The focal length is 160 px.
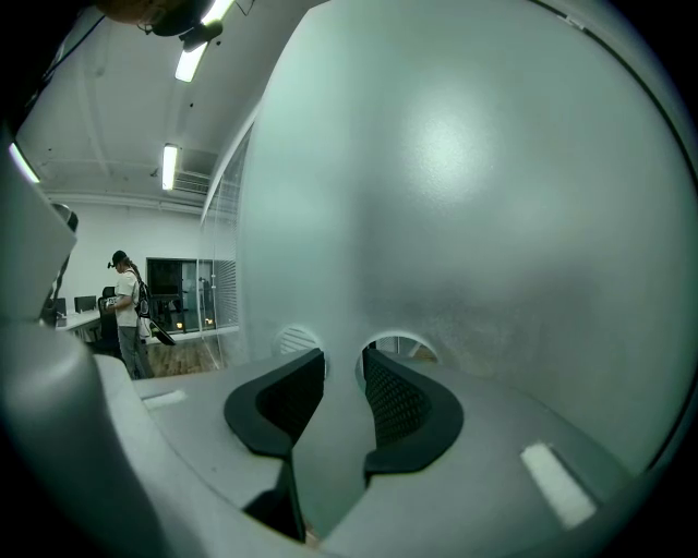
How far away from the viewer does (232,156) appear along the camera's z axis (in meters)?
1.078

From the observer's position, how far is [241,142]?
0.958m

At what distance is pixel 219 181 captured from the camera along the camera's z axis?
1.336m
